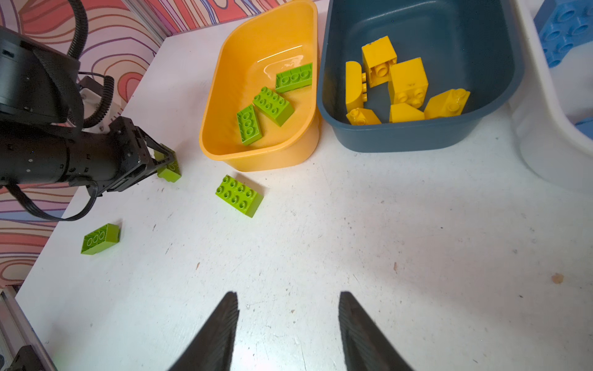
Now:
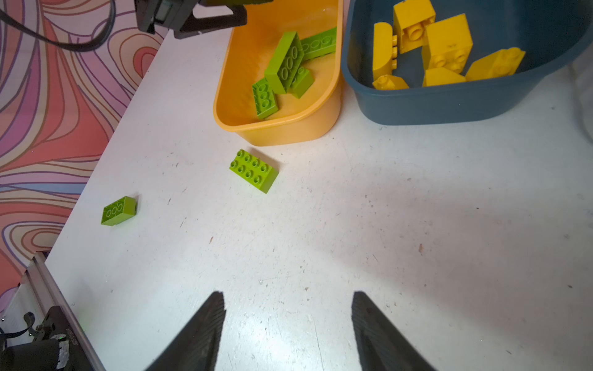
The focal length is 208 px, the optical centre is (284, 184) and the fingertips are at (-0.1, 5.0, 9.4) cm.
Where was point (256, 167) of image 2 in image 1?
[242, 192]
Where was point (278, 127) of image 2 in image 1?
[261, 156]
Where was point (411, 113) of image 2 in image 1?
[381, 142]
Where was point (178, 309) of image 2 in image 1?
[164, 340]
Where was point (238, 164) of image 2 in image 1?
[224, 190]
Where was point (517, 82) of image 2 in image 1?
[465, 121]
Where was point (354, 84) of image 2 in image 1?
[329, 119]
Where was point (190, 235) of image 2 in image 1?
[175, 262]
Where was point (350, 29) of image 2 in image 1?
[324, 67]
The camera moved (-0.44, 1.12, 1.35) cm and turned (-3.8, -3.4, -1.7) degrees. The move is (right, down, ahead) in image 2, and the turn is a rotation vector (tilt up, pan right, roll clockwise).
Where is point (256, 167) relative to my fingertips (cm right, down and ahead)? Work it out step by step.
In image 1: (242, 192)
Lens distortion: small, but non-square pixels can throw off triangulation
Depth ≈ 26.7 cm
Right of the camera = (x - centre x) · depth / focal length = (256 - 284) · 26.7 / 208 = -3.6 cm
Down from the camera = (y - centre y) · depth / focal length = (167 - 184) · 26.7 / 208 = -2.2 cm
From the fingertips = (right, down, depth) - fingertips = (-3.6, -2.2, 26.7) - (-0.1, 5.0, 9.4) = (-3.5, -7.2, 17.3) cm
Would closing now pinch that exact spot? no
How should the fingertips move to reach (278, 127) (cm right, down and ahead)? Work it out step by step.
In image 1: (261, 156)
Lens distortion: small, but non-square pixels can throw off triangulation
Depth ≈ 22.8 cm
Right of the camera ≈ -0.7 cm
Down from the camera ≈ -5.9 cm
From the fingertips = (right, down, depth) - fingertips = (-0.7, -5.9, 22.8) - (-0.1, 5.0, 9.4) = (-0.6, -10.9, 13.4) cm
Would closing now pinch that exact spot? no
